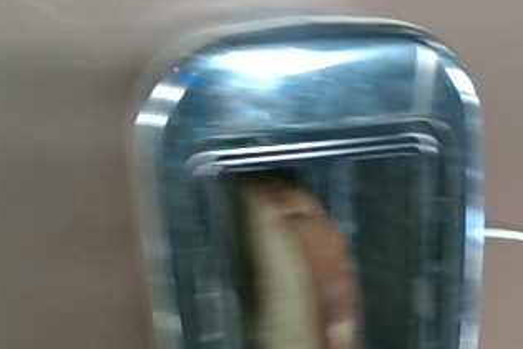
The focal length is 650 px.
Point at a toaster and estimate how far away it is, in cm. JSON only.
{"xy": [459, 185], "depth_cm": 30.3}
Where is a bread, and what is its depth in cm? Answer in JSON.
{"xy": [296, 318], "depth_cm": 26.6}
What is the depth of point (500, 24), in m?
0.481
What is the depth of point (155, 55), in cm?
42.2
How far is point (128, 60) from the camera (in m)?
0.418
